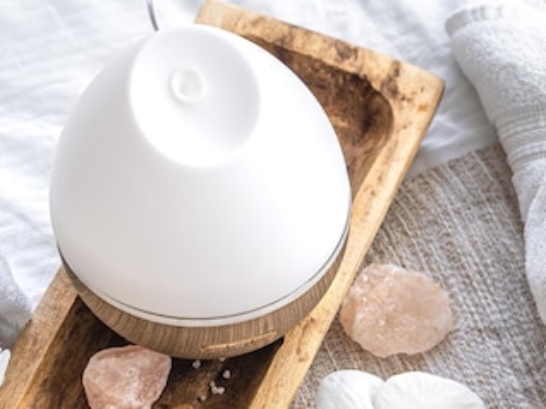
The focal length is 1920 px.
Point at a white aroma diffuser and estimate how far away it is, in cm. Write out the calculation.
Location: (198, 195)
Edge pixels: (184, 26), (215, 356)
Span in the image = sqrt((215 - 184)**2 + (356 - 26)**2) = 331 px
True span ~ 13.2 cm
Distance = focal length * true span / span in the image = 1920 * 13.2 / 331 = 76.6 cm
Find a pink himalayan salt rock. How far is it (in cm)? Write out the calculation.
Location: (395, 311)
Edge pixels: (340, 306), (452, 318)
Span in the image = sqrt((452 - 340)**2 + (318 - 306)**2) = 113 px
True span ~ 5.3 cm
Distance = focal length * true span / span in the image = 1920 * 5.3 / 113 = 90.1 cm
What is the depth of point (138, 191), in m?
0.759
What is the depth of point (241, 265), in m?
0.776
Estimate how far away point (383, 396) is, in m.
0.871
